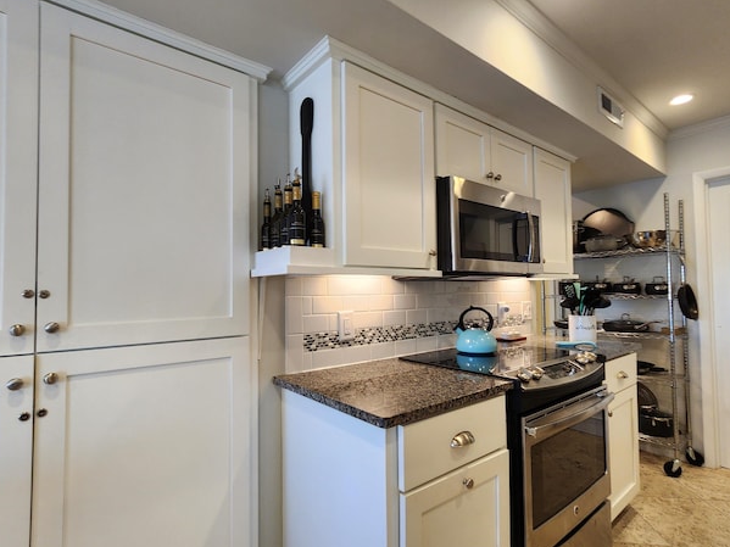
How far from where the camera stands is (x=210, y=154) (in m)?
1.41

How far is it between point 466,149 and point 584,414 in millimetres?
1298

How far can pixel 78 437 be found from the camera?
3.70ft

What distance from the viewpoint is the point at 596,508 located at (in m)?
1.74

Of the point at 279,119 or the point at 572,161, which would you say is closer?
the point at 279,119

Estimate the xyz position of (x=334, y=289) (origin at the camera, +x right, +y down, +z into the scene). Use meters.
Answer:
(-0.13, 0.07, 1.70)

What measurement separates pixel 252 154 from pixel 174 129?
275 millimetres

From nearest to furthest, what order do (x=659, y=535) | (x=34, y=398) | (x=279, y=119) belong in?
(x=34, y=398), (x=279, y=119), (x=659, y=535)

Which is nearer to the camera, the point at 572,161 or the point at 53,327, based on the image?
the point at 53,327

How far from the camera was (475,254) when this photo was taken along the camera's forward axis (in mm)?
1767

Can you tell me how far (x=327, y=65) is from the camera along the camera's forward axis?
55.9 inches

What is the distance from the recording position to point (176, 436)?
1.29 metres

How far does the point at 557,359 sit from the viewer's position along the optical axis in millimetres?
1759

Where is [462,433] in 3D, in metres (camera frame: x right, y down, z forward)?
(0.31, 0.50, 1.21)

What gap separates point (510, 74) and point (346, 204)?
89cm

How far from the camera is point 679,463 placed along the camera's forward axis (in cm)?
264

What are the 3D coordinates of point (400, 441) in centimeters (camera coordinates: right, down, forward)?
(10, 47, 107)

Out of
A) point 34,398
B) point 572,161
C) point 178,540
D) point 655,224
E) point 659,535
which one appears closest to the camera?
point 34,398

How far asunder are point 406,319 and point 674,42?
1882 millimetres

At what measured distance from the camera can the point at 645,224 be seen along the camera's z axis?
10.3ft

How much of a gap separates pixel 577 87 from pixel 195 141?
1.86m

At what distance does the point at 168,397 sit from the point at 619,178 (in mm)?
3419

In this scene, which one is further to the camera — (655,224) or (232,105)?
(655,224)
